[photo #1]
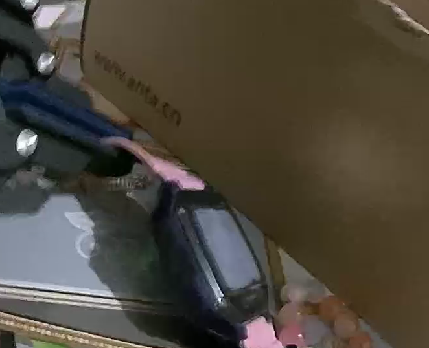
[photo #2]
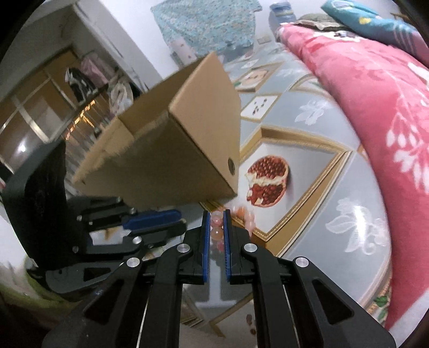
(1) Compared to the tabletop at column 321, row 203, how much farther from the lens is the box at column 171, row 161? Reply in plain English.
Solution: Along the depth axis, the box at column 171, row 161 lies beyond the tabletop at column 321, row 203 by 0.023 m.
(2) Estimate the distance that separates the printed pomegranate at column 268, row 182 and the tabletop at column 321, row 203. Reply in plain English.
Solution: The direct distance between the printed pomegranate at column 268, row 182 and the tabletop at column 321, row 203 works out to 0.059 m.
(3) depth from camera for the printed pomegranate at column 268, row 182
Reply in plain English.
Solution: The z-distance from the camera to the printed pomegranate at column 268, row 182 is 0.156 m.
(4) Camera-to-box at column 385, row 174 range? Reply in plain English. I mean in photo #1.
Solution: In camera coordinates, the box at column 385, row 174 has a depth of 0.123 m.
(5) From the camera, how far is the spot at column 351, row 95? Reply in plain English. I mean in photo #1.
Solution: Seen from the camera, the spot at column 351, row 95 lies at a depth of 0.121 m.
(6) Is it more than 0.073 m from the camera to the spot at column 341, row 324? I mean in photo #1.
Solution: yes
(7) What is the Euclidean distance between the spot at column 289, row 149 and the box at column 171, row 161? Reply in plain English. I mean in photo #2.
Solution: Going straight from the spot at column 289, row 149 to the box at column 171, row 161 covers 0.115 m.
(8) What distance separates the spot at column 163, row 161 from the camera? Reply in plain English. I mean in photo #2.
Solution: The spot at column 163, row 161 appears at a camera distance of 0.132 m.
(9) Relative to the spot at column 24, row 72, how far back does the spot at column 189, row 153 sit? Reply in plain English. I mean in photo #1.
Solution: Seen from the camera, the spot at column 189, row 153 lies further off than the spot at column 24, row 72 by about 0.030 m.
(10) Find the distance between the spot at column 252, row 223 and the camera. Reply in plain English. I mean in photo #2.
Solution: In camera coordinates, the spot at column 252, row 223 has a depth of 0.134 m.
